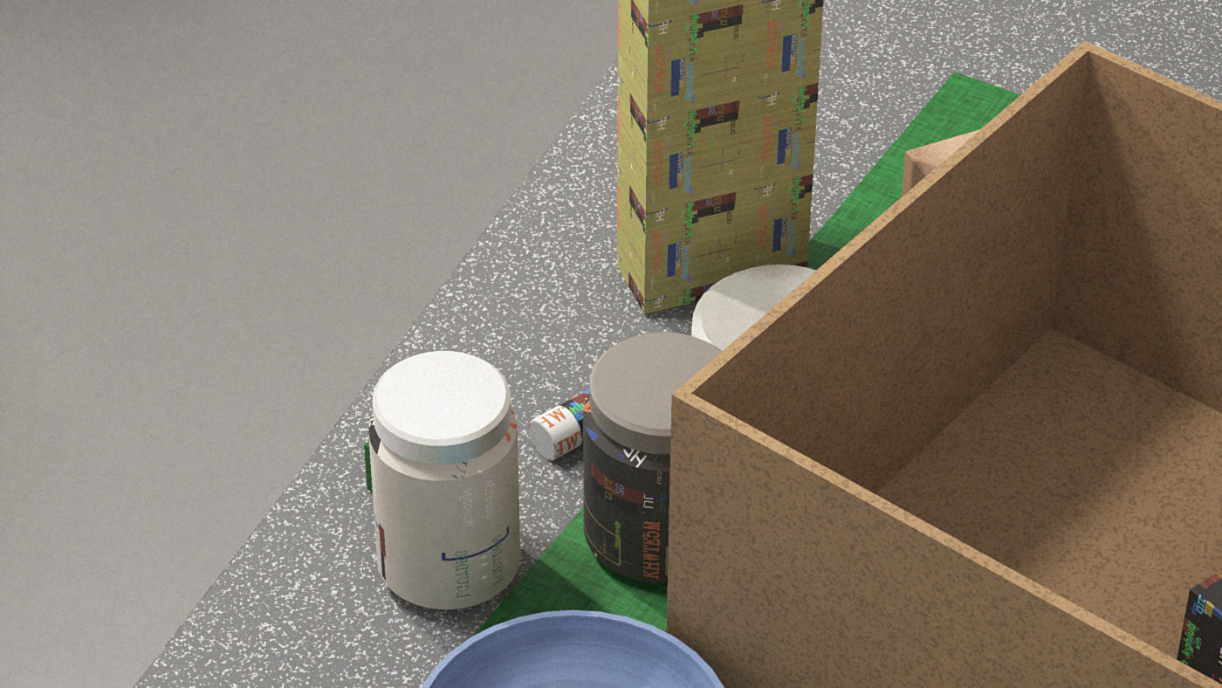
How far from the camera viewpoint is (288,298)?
2.466 m

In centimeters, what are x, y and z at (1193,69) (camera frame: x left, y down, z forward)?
(-31.2, -14.7, 166.2)

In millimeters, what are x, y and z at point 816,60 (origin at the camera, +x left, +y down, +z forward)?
(-96, -132, 1443)

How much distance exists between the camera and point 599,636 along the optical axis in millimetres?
1313

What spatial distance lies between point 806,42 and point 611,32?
1.304m

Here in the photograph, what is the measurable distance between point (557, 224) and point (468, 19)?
3.943 feet

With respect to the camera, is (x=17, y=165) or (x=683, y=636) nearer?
(x=683, y=636)

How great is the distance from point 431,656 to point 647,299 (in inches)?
9.49

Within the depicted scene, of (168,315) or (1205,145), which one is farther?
(168,315)

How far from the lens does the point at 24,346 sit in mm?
2424

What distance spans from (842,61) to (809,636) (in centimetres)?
49.8

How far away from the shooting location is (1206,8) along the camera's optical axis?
67.06 inches

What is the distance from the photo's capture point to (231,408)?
2372mm

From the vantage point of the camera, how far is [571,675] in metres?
1.317

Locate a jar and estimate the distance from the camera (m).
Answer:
(445, 480), 1.306 m

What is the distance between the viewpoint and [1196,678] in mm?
1113

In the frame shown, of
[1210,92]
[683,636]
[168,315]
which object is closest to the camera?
[683,636]

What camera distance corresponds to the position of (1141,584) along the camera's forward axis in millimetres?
1376
